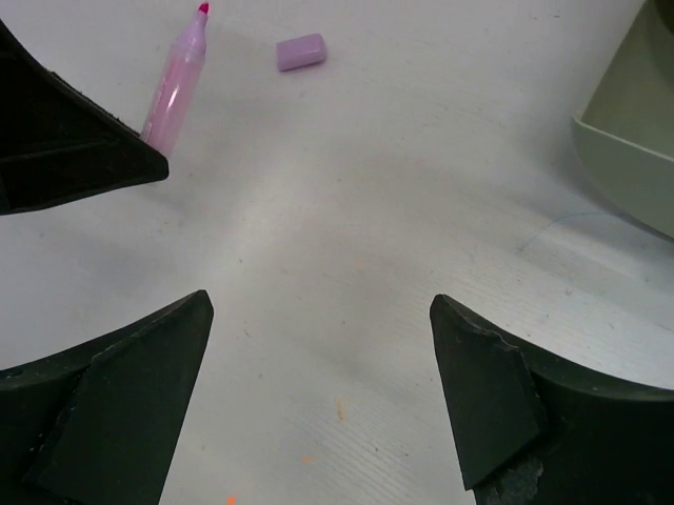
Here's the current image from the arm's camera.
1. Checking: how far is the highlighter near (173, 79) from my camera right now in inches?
8.5 in.
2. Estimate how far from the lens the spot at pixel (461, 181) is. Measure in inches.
11.9 in.
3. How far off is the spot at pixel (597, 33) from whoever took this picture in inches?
12.1 in.
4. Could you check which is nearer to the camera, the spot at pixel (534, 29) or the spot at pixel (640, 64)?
The spot at pixel (640, 64).
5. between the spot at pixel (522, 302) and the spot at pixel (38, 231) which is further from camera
The spot at pixel (38, 231).
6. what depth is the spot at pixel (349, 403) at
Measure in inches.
11.1 in.
